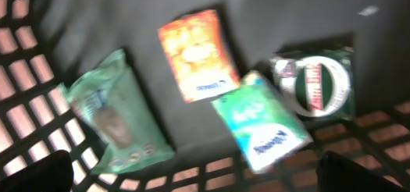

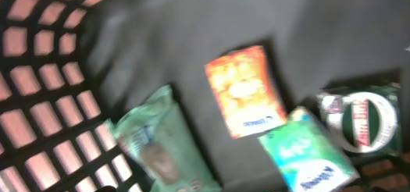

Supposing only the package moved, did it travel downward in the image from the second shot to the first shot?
no
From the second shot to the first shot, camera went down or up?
down
